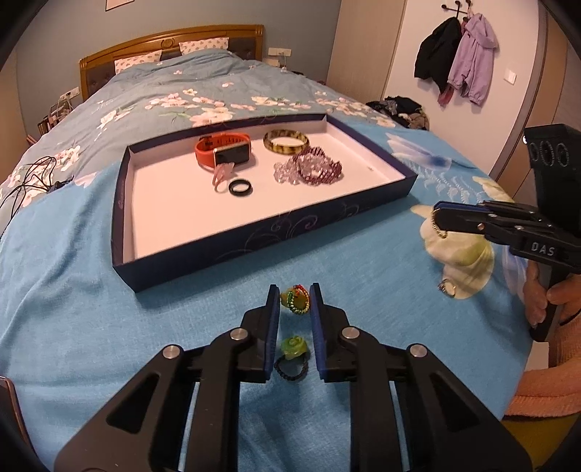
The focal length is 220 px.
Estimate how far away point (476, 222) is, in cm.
12.5
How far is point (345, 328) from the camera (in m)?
0.08
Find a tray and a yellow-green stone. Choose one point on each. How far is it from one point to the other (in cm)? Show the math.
Tray: at (254, 240), depth ≈ 15.4 cm
Yellow-green stone: at (297, 298), depth ≈ 12.5 cm
Offset across the image ≈ 4.4 cm
Depth offset = 15.4 − 12.5 = 2.9 cm
Total distance = √(offset across the image² + depth offset²) = √(4.4² + 2.9²) = 5.3 cm
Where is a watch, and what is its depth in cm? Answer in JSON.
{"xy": [223, 153], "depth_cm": 21.2}
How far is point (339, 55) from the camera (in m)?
1.86
